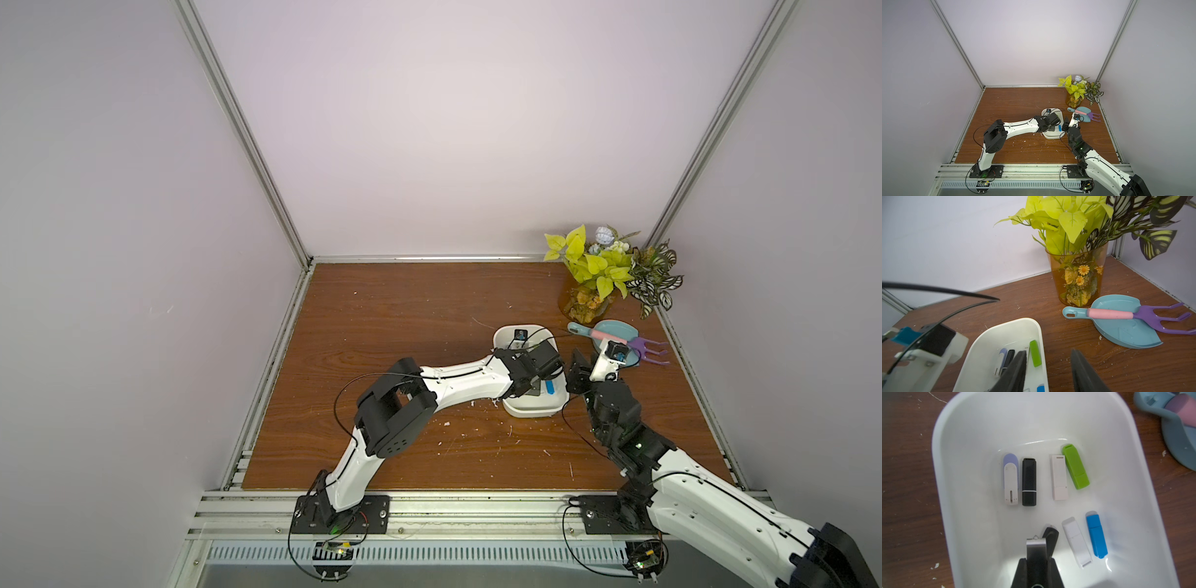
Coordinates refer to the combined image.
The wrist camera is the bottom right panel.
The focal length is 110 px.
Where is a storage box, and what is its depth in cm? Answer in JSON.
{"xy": [937, 448], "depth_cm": 6.7}
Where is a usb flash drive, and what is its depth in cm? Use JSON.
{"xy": [1036, 548], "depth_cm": 8.4}
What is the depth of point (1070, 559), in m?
0.143
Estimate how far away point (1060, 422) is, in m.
0.129
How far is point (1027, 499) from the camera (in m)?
0.131
